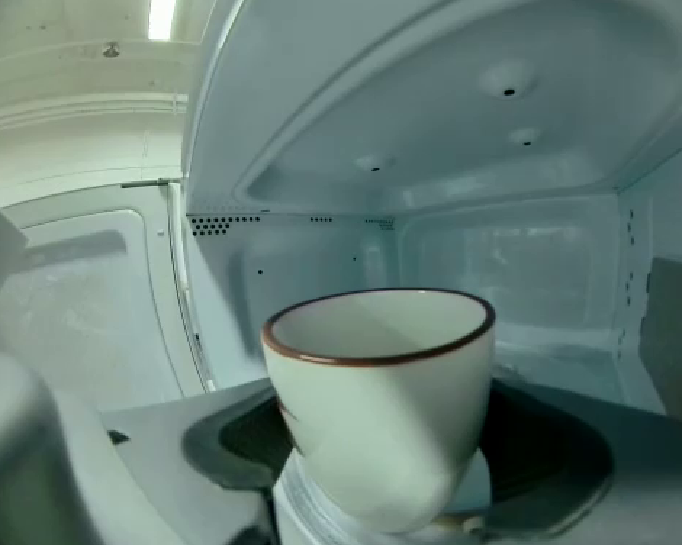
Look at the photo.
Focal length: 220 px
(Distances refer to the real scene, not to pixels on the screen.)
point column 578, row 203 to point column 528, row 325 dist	5.7 inches
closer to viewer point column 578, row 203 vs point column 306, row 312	point column 306, row 312
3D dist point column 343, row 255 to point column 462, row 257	6.0 inches
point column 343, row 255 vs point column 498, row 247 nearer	point column 498, row 247
